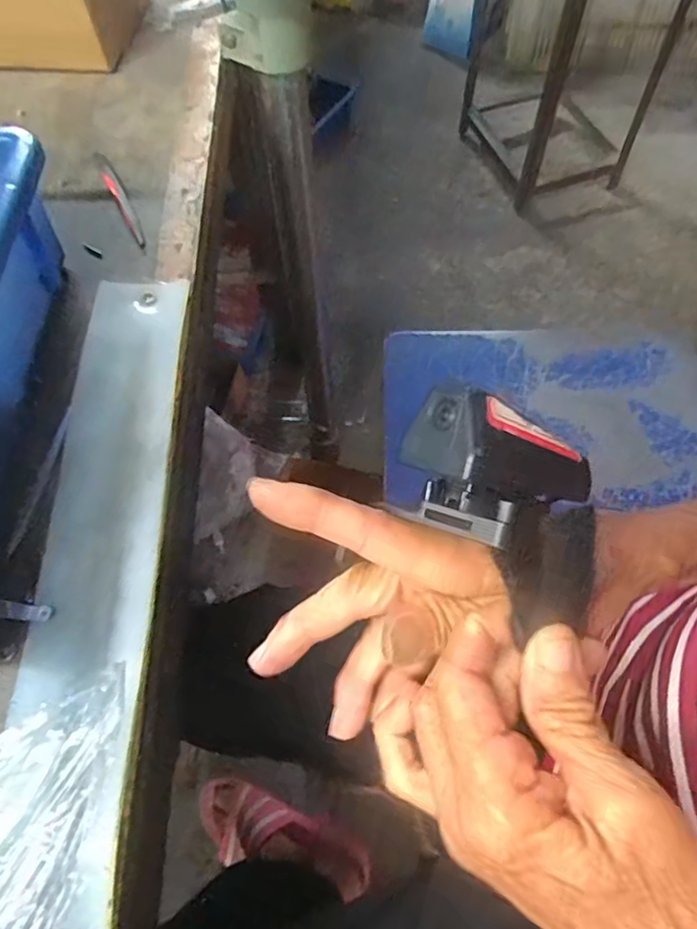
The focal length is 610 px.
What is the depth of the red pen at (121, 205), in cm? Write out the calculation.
Edges: (95, 153), (146, 245)
True size across the line of sight ≈ 6.9 cm
Size in pixels = √((146 - 95)² + (245 - 153)²) = 105 px
Distance from the camera = focal length · true size / size in pixels = 610 · 6.9 / 105 = 40.1 cm
